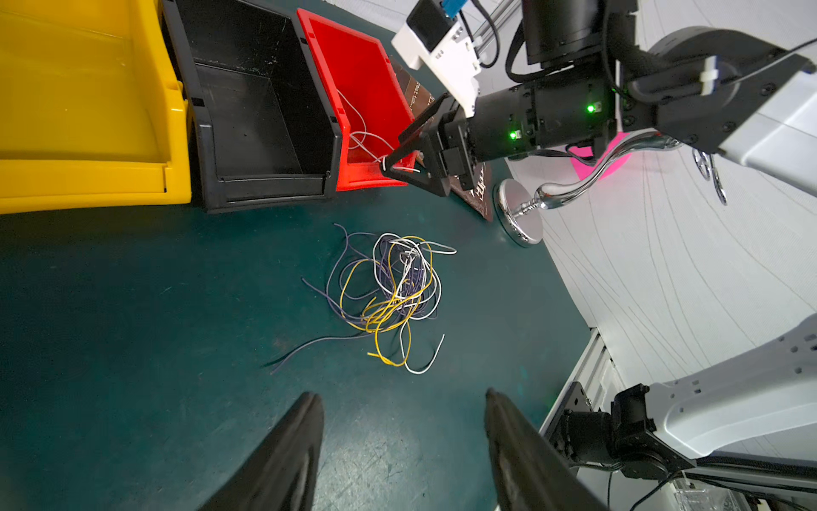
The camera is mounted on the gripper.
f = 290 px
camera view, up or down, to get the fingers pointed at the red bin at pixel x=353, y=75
That's a move up.

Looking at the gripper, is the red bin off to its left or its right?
The red bin? left.

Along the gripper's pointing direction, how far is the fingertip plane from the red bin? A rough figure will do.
40 centimetres in the pointing direction.

